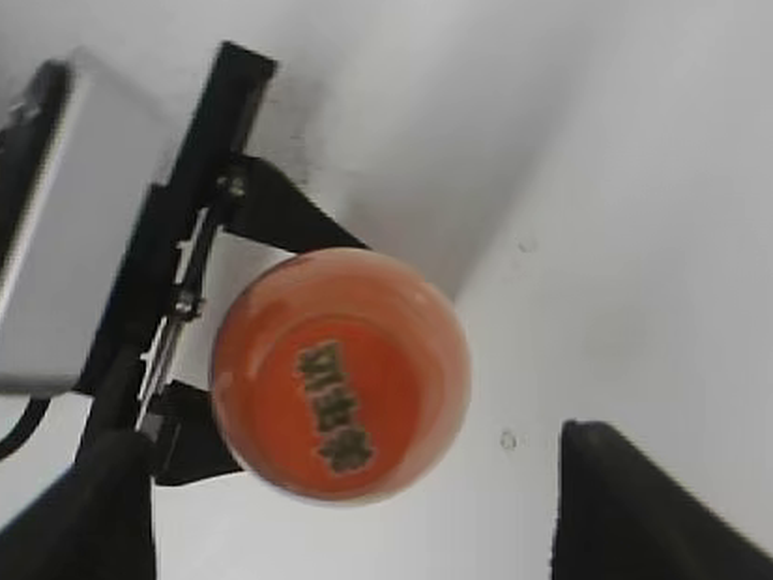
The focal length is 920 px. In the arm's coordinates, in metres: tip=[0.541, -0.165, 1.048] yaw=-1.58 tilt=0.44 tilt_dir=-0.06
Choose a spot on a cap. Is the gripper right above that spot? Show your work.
Cap: at (337, 377)
Spot straight below the gripper: (354, 472)
Error right in the image ≈ -0.002 m
Error up in the image ≈ 0.015 m
Image right, in the arm's axes = (cos(yaw), sin(yaw)) = (cos(-1.58), sin(-1.58)) = (-0.009, -1.000)
Image up, in the arm's axes = (-sin(yaw), cos(yaw)) = (1.000, -0.009)
Move = error right · image right + error up · image up = -0.002 · (-0.009, -1.000) + 0.015 · (1.000, -0.009) = (0.015, 0.002) m
New position = tip + move = (0.541, -0.165) + (0.015, 0.002) = (0.556, -0.163) m
Length of the move = √(0.015² + 0.002²) = 0.015 m
Lined up (within 0.02 m)? 0.015 < 0.02, so yes
